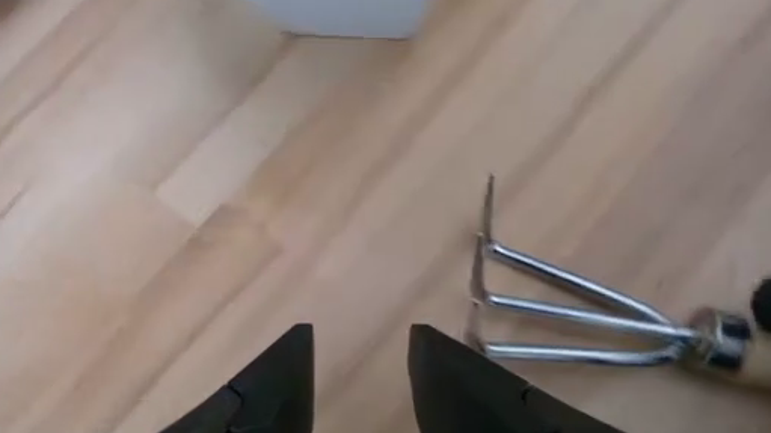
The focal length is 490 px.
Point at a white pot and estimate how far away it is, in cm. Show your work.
Position in the image: (326, 18)
Opposite edges: (269, 13), (424, 13)
Size in pixels = 424 − 269 = 155 px
Actual size ≈ 5.2 cm
Depth = focal length × actual size ÷ size in pixels = 490 × 5.2 ÷ 155 = 16.4 cm
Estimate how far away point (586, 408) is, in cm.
12.2
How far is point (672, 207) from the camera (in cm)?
13.5
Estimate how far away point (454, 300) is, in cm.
13.6
